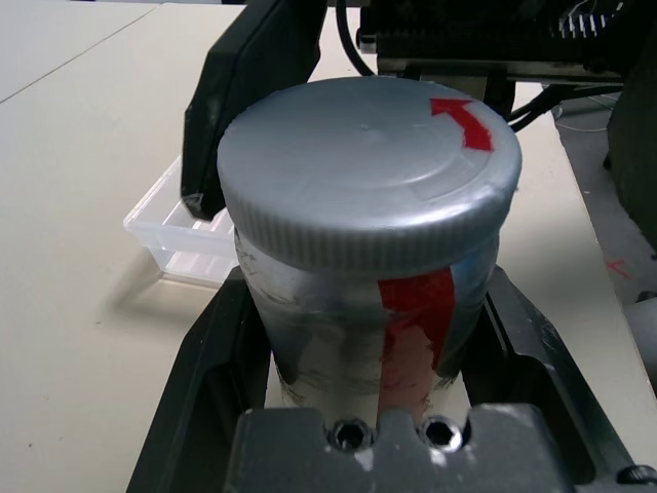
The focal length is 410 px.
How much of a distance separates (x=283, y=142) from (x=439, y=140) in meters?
0.027

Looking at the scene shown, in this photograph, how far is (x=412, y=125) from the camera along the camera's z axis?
0.073 meters

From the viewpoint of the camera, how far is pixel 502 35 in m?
0.117

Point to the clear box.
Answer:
[184, 243]

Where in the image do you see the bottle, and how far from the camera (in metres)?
(334, 354), 0.074 metres

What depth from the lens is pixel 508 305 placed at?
85mm

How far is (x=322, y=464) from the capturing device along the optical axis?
2.15 inches

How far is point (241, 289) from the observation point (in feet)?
0.316

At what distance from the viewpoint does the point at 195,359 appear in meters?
0.079

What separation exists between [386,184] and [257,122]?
31 millimetres

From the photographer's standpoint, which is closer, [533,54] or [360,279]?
[360,279]

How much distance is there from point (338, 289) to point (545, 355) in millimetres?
42

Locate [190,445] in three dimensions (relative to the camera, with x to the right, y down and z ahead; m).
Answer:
(-0.023, 0.033, 0.067)

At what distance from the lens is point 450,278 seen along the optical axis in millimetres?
65

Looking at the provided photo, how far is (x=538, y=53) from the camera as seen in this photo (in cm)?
11.5

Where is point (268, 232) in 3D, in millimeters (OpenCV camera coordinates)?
(-9, -2, 61)

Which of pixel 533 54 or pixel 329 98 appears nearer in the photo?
pixel 329 98

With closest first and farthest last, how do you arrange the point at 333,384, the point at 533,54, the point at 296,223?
the point at 296,223 → the point at 333,384 → the point at 533,54

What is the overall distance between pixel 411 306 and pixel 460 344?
24 mm
